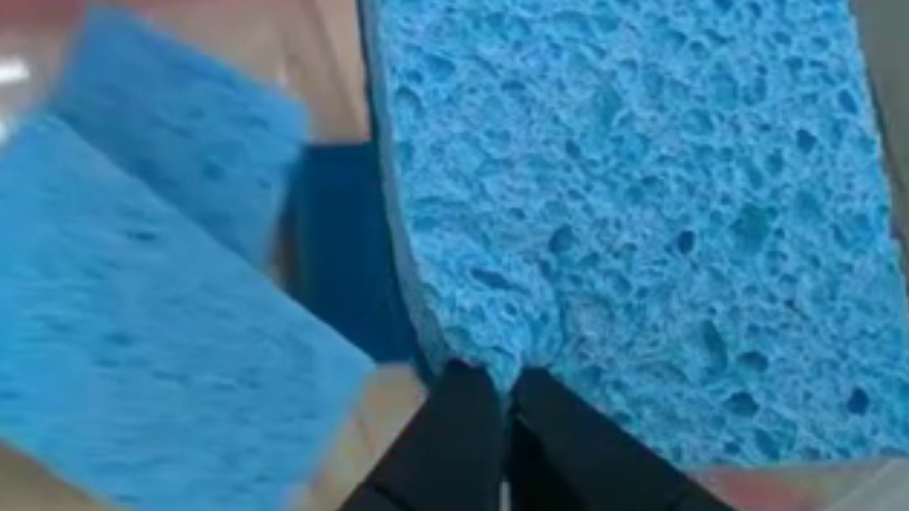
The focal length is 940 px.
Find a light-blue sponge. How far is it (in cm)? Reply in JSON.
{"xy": [633, 64], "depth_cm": 13.2}
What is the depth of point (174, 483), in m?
0.209
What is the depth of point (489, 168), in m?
0.126
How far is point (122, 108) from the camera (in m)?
0.235
